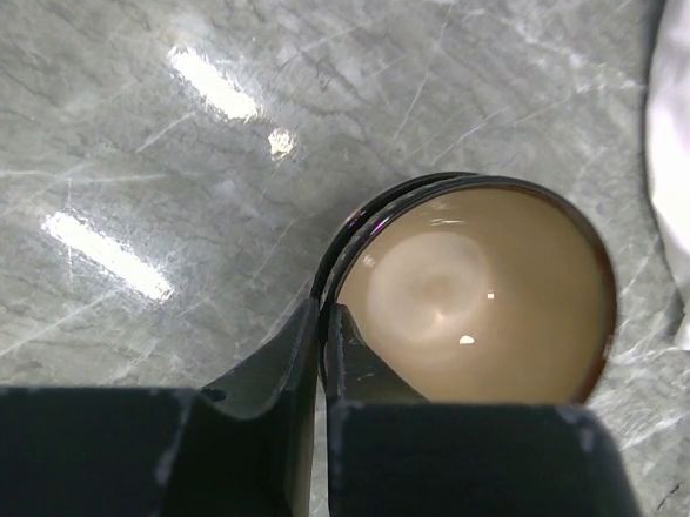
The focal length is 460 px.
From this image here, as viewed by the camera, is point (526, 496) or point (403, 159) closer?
point (526, 496)

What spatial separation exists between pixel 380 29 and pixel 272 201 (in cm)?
9.2

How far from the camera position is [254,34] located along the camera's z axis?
0.648 ft

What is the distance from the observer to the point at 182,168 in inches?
8.02

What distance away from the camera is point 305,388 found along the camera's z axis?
84mm

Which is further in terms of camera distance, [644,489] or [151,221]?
[644,489]

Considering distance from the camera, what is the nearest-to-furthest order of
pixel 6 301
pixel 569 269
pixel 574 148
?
pixel 569 269, pixel 6 301, pixel 574 148

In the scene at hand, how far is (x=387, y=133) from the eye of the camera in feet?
0.721

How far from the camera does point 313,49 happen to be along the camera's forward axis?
0.204m

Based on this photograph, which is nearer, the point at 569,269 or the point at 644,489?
the point at 569,269

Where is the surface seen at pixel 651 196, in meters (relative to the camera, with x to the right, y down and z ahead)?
(0.170, -0.034, 0.252)

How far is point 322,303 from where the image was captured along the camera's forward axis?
147 mm

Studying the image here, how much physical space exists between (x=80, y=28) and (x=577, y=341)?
0.232 metres

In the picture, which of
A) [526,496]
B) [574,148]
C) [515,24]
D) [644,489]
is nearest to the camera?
[526,496]

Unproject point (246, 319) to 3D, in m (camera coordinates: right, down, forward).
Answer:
(-0.048, 0.030, 0.226)

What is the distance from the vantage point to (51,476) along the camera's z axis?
0.031 m

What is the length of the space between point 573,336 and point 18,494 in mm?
183

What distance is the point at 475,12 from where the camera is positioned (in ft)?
0.708

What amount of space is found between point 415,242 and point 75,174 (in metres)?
0.148

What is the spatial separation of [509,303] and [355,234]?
0.086m

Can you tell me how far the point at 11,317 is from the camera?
0.202 m

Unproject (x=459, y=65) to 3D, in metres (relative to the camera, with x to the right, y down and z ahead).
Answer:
(0.055, -0.093, 0.220)

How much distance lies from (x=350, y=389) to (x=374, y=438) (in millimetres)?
49
